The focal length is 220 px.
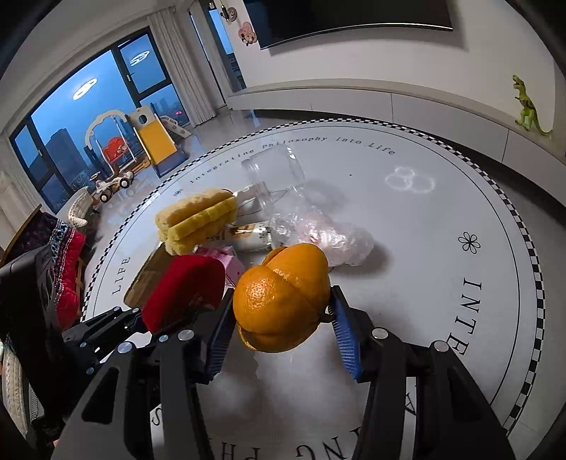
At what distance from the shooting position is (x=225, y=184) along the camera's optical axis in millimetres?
400

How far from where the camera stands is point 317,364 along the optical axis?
15.8 centimetres

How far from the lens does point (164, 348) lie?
65 mm

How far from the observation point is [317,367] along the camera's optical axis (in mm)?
156

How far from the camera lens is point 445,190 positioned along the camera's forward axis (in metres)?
0.24

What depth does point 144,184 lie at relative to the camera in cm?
189.0

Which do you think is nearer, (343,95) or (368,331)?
(368,331)

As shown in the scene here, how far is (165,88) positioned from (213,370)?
4010mm

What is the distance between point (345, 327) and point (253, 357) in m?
0.12

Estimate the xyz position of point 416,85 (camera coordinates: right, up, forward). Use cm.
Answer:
(81.2, 95.0, 89.7)

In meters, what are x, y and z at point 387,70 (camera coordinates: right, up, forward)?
(0.669, 1.089, 0.968)

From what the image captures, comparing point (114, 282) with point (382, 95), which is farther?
point (382, 95)

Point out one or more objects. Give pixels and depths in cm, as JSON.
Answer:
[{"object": "orange peel", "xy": [281, 299], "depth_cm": 9.8}]

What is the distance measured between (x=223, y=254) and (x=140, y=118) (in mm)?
3460

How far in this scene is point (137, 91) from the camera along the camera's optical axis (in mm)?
2252

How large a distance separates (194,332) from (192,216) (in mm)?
163

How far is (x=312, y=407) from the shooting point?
0.13m
